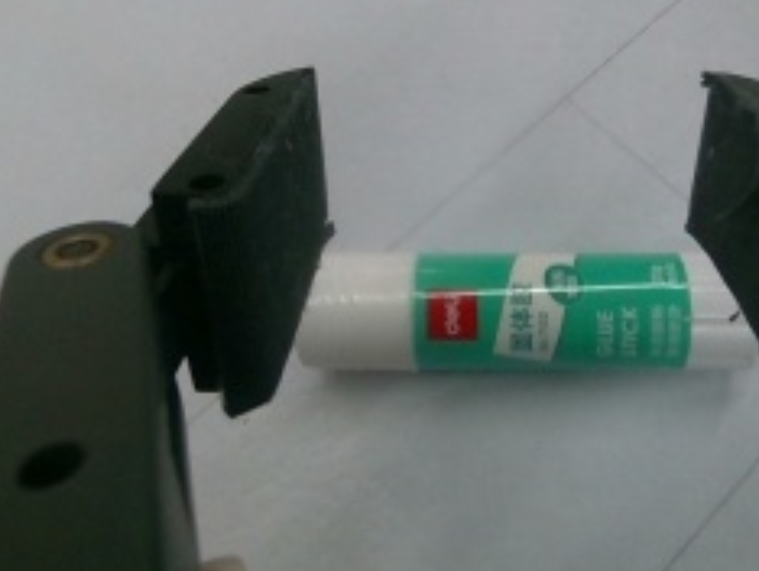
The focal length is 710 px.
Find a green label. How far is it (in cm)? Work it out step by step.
Pixel: (533, 313)
Edge pixels: (416, 311), (692, 311)
Size in pixels = 692 - 416 = 276 px
Physical size ≈ 5.6 cm
Distance from the camera = focal length * physical size / size in pixels = 710 * 5.6 / 276 = 14.4 cm
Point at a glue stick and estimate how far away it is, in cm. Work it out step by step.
Pixel: (410, 313)
Edge pixels: (527, 254), (527, 368)
Size in pixels = 368 - 254 = 114 px
Physical size ≈ 2.4 cm
Distance from the camera = focal length * physical size / size in pixels = 710 * 2.4 / 114 = 14.9 cm
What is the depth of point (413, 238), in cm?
17.8
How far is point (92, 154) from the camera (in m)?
0.20
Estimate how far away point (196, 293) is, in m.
0.08
